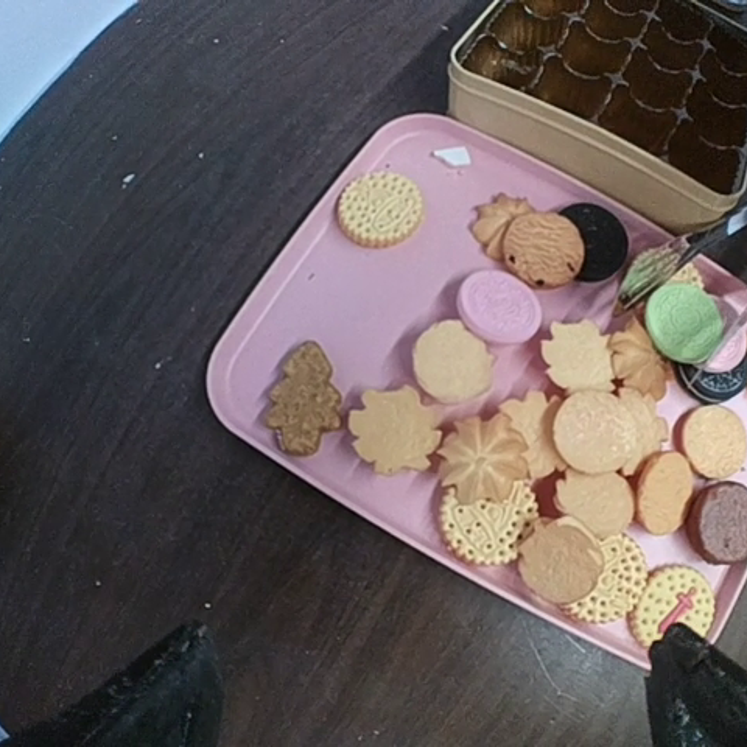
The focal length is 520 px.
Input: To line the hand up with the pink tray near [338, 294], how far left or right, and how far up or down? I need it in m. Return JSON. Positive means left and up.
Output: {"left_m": 0.052, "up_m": 0.019}
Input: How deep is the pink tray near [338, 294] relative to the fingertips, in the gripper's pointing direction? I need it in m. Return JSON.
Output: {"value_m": 0.208}
